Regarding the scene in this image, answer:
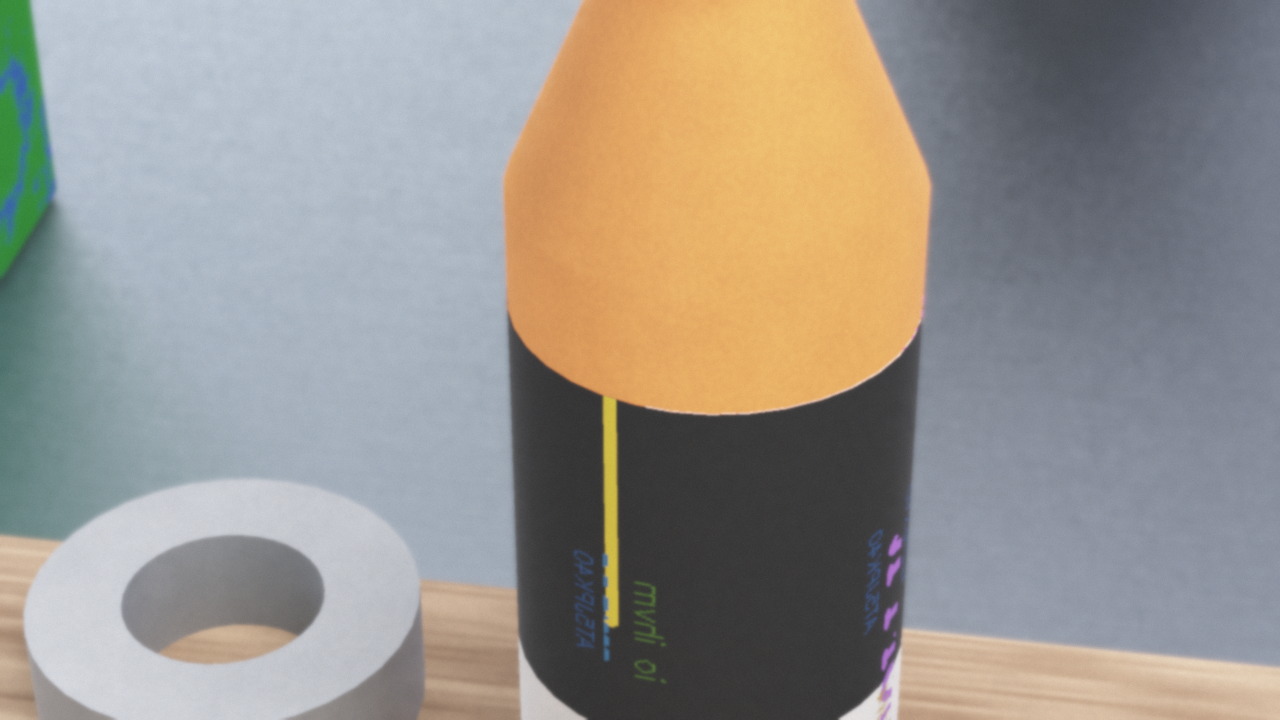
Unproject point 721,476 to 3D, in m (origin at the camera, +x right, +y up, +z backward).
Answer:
(0.010, -0.015, -0.357)

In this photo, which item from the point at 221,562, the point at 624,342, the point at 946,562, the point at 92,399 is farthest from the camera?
the point at 92,399

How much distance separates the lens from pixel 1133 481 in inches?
74.08

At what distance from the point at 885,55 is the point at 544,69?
28.1cm

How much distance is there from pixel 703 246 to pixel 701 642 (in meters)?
0.059

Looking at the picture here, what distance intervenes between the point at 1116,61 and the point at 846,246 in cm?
204.9

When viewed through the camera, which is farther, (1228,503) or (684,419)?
(1228,503)

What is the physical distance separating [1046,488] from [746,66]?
1.564 m

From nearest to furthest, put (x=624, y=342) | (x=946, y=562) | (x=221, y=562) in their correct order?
(x=624, y=342) < (x=221, y=562) < (x=946, y=562)

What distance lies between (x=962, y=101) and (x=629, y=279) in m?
1.978

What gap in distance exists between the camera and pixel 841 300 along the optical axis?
348 mm

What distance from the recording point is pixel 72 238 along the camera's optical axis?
2.130 m

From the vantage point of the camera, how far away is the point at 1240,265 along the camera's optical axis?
6.874 ft

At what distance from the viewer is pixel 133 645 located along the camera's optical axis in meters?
0.442

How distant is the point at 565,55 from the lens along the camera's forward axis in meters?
0.351

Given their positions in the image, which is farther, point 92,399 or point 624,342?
point 92,399

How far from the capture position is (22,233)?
6.935 ft

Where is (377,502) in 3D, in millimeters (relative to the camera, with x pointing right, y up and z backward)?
(-171, -93, -1865)

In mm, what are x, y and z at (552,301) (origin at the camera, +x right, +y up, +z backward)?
(-11, 7, -354)

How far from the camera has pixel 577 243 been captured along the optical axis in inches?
13.66

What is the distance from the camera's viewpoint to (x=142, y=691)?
434mm
